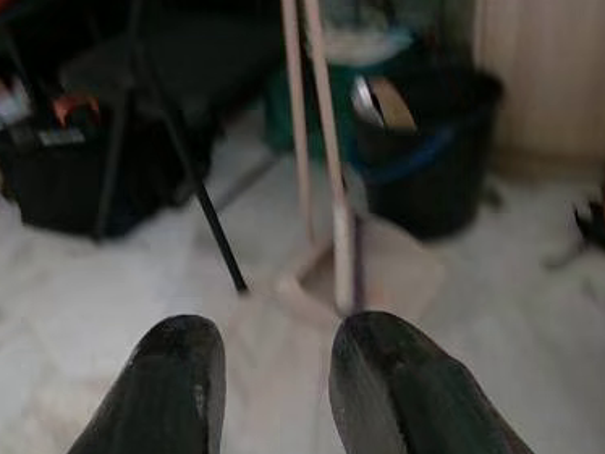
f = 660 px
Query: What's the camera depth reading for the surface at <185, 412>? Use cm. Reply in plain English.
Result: Approximately 6.5 cm.
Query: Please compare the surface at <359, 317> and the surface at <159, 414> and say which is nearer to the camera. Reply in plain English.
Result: The surface at <159, 414> sits closer.
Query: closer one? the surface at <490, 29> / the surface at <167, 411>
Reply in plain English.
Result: The surface at <167, 411> is the nearer one.
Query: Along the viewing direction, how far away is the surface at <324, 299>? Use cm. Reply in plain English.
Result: Estimated at 117.4 cm.
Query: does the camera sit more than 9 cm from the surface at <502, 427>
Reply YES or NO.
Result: NO
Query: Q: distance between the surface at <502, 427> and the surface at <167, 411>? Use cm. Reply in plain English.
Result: Just about 3.4 cm.
